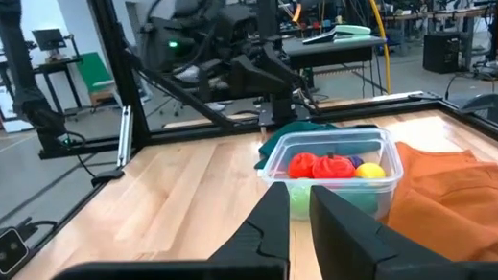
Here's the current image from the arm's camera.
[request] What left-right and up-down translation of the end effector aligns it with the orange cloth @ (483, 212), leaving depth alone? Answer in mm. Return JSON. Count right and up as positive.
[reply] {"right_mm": 209, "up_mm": -118}
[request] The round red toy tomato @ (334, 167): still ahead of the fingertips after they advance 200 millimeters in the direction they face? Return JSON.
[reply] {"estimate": true}
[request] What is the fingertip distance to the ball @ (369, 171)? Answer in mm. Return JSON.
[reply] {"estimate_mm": 338}
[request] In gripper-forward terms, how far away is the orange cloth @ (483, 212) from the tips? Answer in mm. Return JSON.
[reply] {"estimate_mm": 174}
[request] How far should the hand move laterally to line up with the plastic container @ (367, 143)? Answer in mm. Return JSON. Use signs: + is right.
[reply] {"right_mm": 152}
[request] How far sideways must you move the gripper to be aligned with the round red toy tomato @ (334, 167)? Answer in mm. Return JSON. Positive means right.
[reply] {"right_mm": 82}
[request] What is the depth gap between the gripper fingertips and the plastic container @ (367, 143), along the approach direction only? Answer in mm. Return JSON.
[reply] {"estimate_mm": 369}
